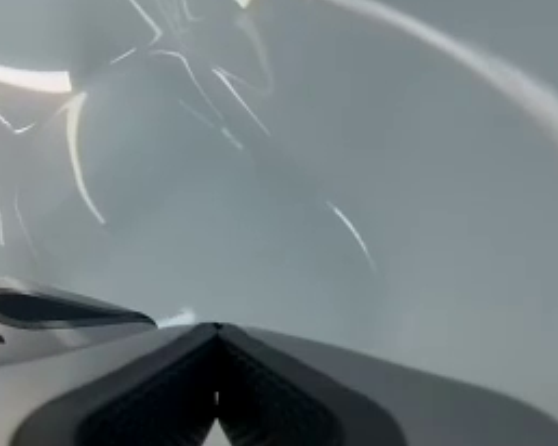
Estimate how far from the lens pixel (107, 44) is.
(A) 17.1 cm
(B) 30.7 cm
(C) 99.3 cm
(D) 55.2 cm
(D)
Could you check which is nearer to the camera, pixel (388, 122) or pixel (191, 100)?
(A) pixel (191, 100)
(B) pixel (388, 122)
(B)
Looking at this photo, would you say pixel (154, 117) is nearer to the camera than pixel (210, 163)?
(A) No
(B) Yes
(A)
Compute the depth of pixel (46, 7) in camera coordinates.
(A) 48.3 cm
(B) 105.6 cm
(A)
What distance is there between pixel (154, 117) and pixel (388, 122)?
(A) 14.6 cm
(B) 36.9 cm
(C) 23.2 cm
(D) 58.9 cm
(B)
